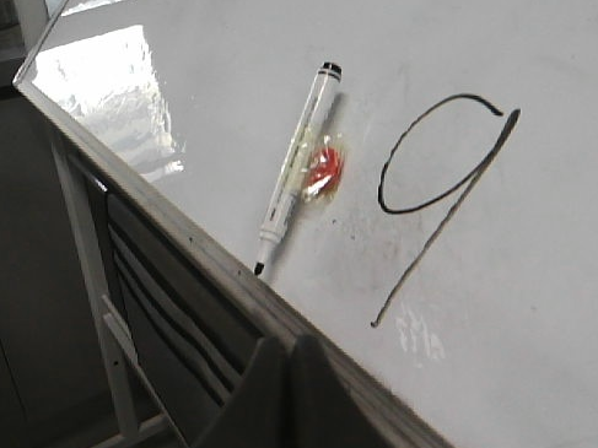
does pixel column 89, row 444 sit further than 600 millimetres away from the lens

yes

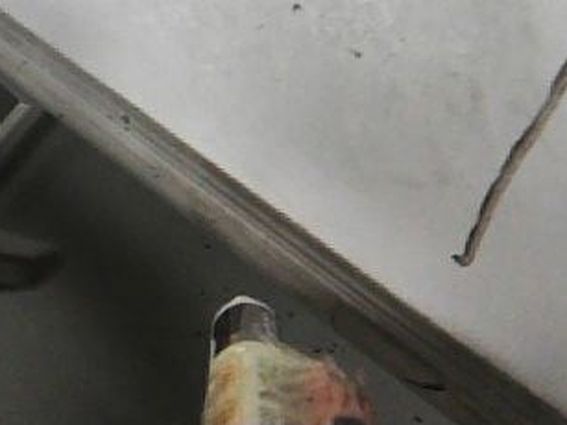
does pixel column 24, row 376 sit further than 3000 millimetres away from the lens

no

